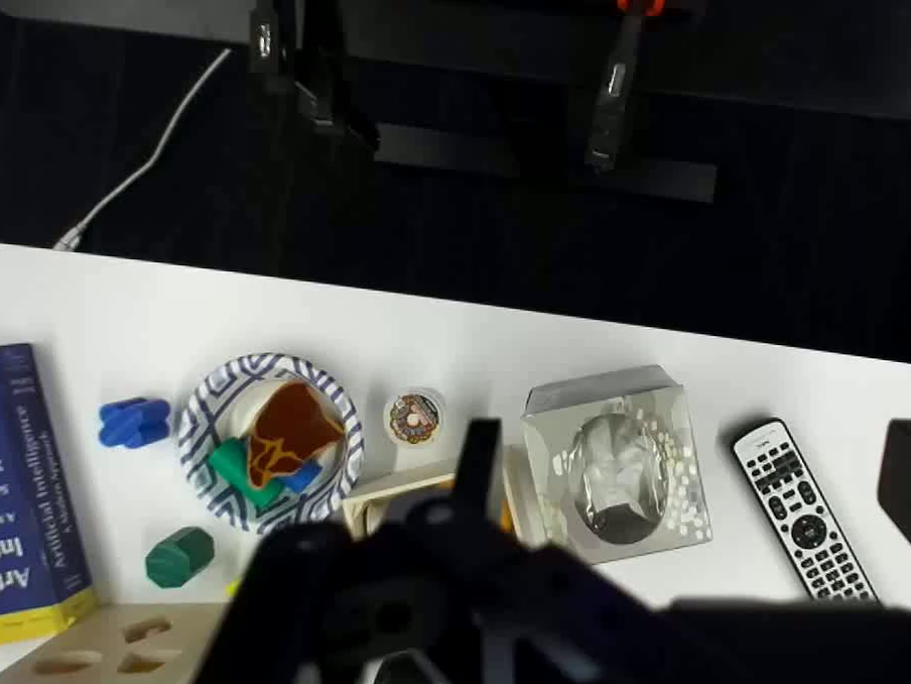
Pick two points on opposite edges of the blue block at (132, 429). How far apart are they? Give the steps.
True size ≈ 4.1 cm
Opposite edges: (132, 449), (134, 399)
Apparent size = sqrt((134 - 132)^2 + (449 - 399)^2) = 50 px
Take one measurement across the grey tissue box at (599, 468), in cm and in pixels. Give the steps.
True size ≈ 11.4 cm
Opposite edges: (533, 482), (696, 449)
Apparent size = sqrt((696 - 533)^2 + (482 - 449)^2) = 166 px
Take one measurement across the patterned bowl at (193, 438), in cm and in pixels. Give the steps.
True size ≈ 15.2 cm
Opposite edges: (182, 463), (358, 417)
Apparent size = sqrt((358 - 182)^2 + (463 - 417)^2) = 182 px
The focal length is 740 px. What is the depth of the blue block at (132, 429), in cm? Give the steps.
Depth = focal length * true size / apparent size = 740 * 4.1 / 50 = 60.7 cm
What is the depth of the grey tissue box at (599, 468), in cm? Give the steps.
Depth = focal length * true size / apparent size = 740 * 11.4 / 166 = 50.8 cm
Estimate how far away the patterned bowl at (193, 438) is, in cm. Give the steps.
Depth = focal length * true size / apparent size = 740 * 15.2 / 182 = 61.8 cm
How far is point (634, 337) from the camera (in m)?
0.62
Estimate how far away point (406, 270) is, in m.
1.38
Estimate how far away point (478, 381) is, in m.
0.62
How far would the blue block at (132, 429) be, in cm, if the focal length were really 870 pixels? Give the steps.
Depth = focal length * true size / apparent size = 870 * 4.1 / 50 = 71.3 cm
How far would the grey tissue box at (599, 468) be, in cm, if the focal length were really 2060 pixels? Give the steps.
Depth = focal length * true size / apparent size = 2060 * 11.4 / 166 = 141.5 cm
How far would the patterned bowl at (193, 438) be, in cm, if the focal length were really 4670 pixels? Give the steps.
Depth = focal length * true size / apparent size = 4670 * 15.2 / 182 = 390.0 cm
